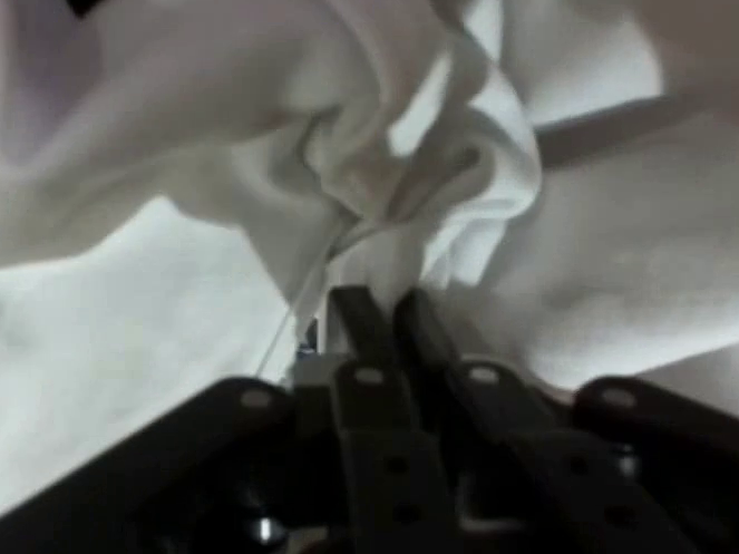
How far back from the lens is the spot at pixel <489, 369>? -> Somewhere near 135 millimetres.
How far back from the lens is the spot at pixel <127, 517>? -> Somewhere near 92 millimetres.
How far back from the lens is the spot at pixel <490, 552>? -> Somewhere near 96 millimetres.
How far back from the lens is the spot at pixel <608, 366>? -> Somewhere near 185 millimetres.
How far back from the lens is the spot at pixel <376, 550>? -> Somewhere near 84 millimetres.
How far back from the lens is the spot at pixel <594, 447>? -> Somewhere near 108 millimetres.
